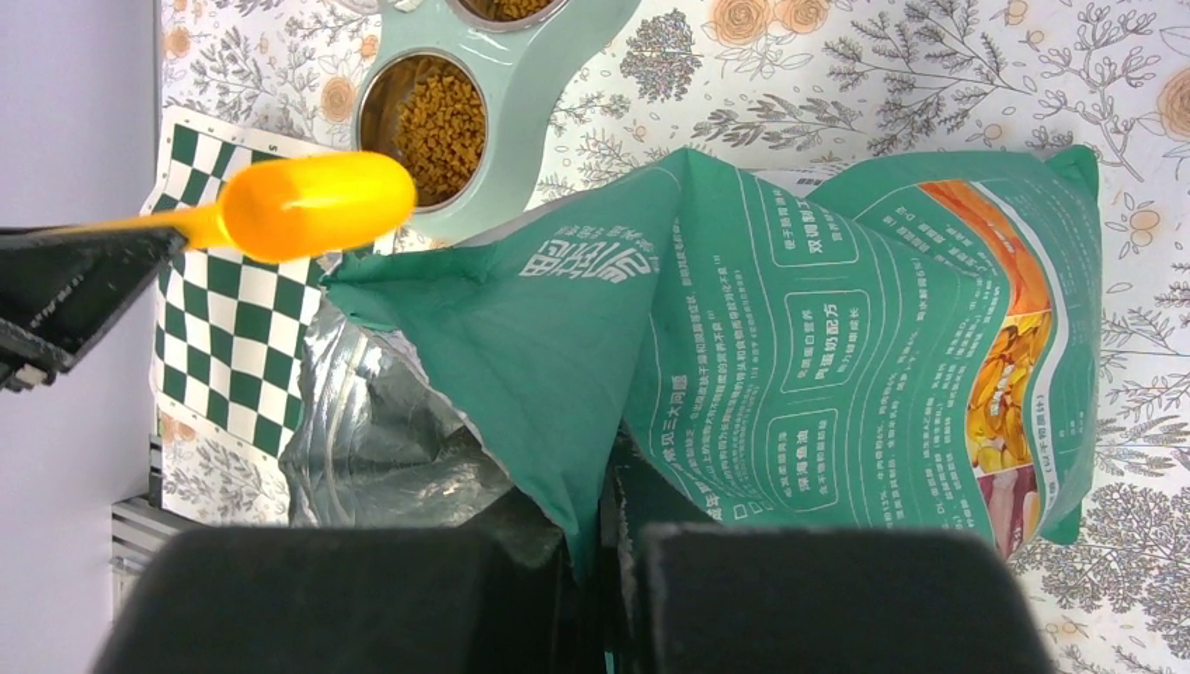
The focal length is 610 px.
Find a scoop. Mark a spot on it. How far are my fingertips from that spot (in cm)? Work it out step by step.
Where the fingertips would meet: at (597, 419), depth ≈ 14.9 cm
Scoop: at (303, 207), depth ≈ 36.5 cm
Forward = object depth − fingertip depth = 36.5 − 14.9 = 21.6 cm
Right of the fingertips ≈ -17.9 cm
Down from the fingertips ≈ -10.1 cm
Distance = √(forward² + right² + down²) = √(21.6² + (-17.9)² + (-10.1)²) = 29.8 cm
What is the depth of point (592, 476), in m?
0.096
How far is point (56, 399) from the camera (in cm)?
66.8
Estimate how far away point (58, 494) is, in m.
0.687
